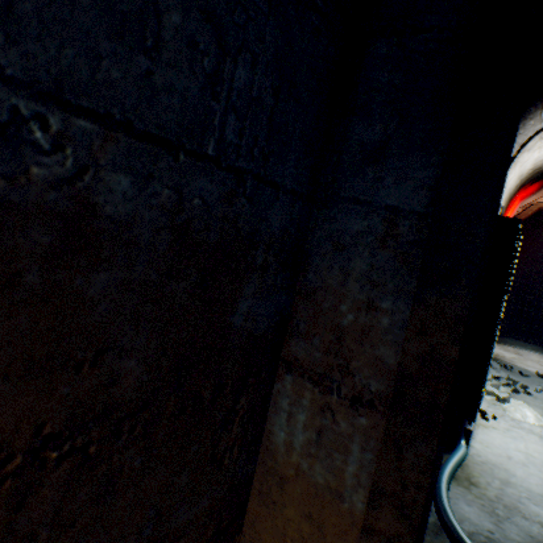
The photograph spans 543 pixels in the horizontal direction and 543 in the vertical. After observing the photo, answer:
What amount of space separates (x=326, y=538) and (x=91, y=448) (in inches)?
19.8

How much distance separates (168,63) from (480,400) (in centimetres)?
401

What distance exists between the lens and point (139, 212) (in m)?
0.46

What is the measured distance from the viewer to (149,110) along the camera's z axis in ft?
1.42

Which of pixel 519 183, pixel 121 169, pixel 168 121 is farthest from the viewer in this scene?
pixel 519 183

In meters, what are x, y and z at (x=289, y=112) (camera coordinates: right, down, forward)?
(0.03, -0.26, 0.65)

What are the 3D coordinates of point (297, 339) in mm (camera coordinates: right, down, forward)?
(50, 124, 828)

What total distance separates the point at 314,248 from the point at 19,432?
54 cm

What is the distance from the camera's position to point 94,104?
38 centimetres

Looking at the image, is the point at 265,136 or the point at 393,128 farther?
the point at 393,128

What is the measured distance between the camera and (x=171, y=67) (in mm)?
440

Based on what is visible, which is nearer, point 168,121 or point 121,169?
point 121,169

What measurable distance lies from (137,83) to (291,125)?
0.31 m

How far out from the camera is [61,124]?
36 centimetres

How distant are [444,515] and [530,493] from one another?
1098mm

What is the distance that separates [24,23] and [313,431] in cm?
74

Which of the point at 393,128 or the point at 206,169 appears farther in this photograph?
the point at 393,128

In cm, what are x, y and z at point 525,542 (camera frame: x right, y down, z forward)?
(150, 157, 264)

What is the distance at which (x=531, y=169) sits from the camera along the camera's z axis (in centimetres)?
492

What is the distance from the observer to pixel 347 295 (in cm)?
77

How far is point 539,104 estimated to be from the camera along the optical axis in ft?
9.78

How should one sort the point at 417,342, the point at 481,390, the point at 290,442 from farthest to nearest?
1. the point at 481,390
2. the point at 290,442
3. the point at 417,342

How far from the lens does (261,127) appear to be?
0.60 m
